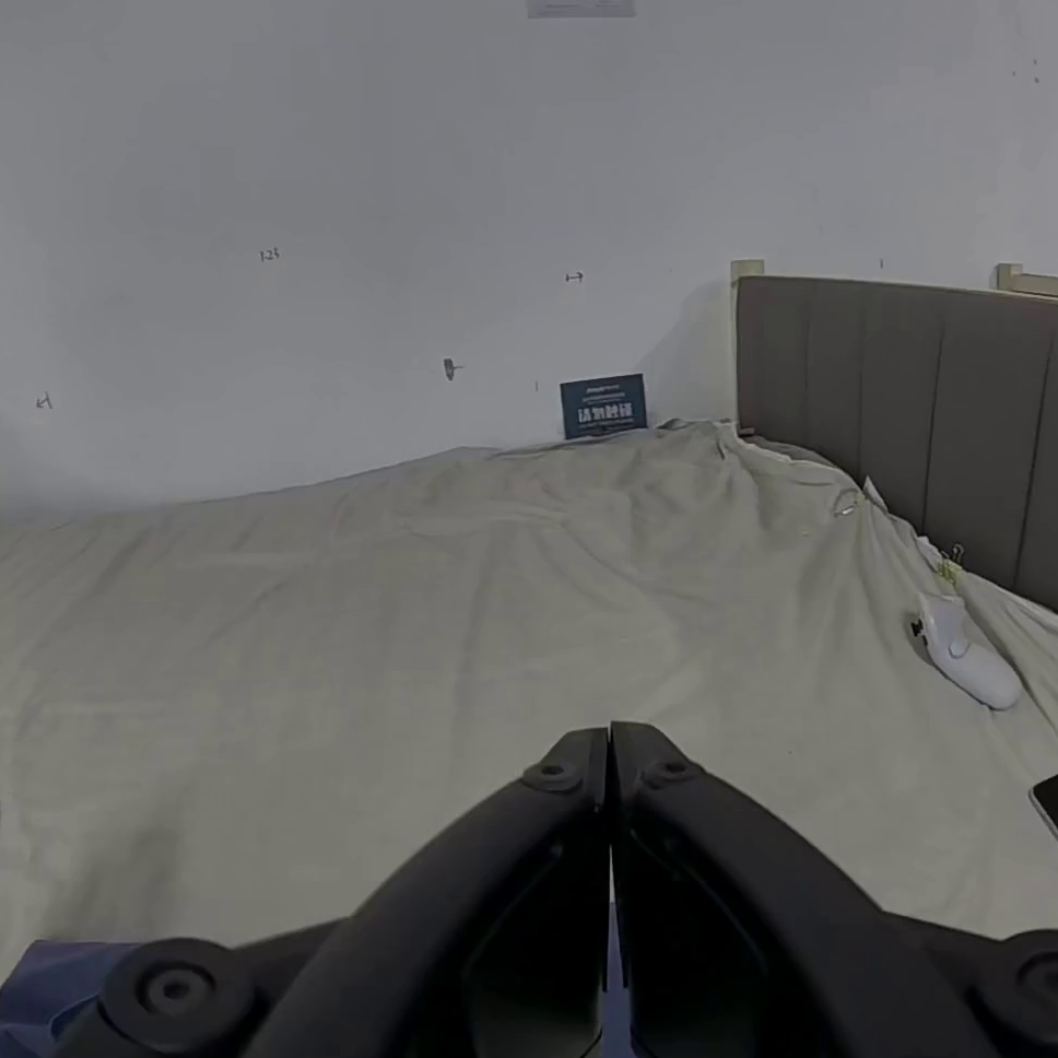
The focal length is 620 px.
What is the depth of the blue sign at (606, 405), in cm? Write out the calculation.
Actual size ≈ 17.3 cm
Endpoints: (563, 411), (645, 401)
Size in the image = √((645 - 563)² + (411 - 401)²) = 83 px
Depth = focal length × actual size / size in the image = 620 × 17.3 / 83 = 129.2 cm
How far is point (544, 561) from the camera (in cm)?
72.7
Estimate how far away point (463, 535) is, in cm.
81.9
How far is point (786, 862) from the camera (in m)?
0.063
